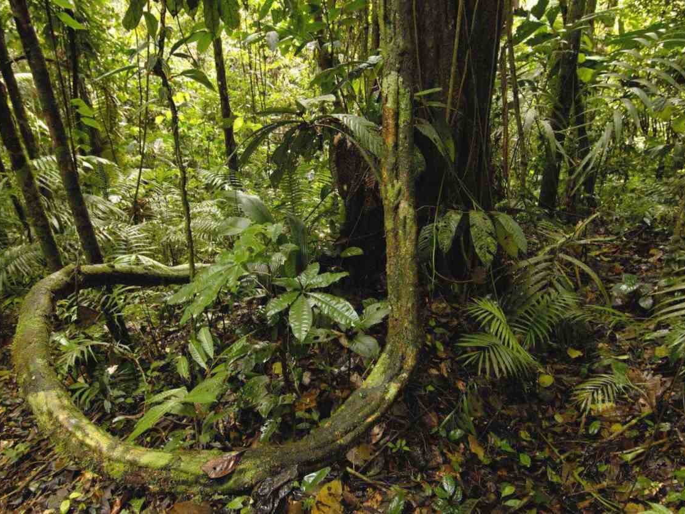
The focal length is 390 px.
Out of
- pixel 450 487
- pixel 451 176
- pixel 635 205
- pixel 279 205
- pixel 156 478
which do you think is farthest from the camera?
pixel 635 205

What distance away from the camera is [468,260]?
258cm

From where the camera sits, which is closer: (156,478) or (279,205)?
(156,478)

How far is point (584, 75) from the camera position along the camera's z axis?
9.60 ft

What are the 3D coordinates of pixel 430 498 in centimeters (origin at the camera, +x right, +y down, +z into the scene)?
(40, 110, 176)

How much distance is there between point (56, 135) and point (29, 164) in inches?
16.5

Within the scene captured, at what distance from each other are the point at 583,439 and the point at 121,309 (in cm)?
312

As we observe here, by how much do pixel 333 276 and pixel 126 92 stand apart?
4.99 m

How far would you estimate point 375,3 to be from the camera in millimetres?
2639

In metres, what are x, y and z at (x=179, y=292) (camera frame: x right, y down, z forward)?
(-0.72, 0.16, 1.71)

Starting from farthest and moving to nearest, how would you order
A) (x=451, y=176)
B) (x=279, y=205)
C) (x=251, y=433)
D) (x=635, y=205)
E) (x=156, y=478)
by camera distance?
(x=635, y=205)
(x=279, y=205)
(x=451, y=176)
(x=251, y=433)
(x=156, y=478)

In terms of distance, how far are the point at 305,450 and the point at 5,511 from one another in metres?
1.83

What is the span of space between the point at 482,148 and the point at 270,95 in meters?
5.41

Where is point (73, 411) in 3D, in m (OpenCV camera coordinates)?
(-1.07, 0.62, 1.53)

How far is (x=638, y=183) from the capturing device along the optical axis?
4.14 metres

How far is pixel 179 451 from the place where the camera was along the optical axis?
1.39 m

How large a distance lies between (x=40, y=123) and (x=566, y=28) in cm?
588

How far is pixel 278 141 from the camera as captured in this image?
412cm

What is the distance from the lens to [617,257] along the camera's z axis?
3263 millimetres

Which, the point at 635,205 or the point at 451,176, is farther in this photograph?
the point at 635,205

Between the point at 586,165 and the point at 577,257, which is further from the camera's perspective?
the point at 586,165

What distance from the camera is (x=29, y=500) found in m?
2.00

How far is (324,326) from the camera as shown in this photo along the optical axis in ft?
6.58
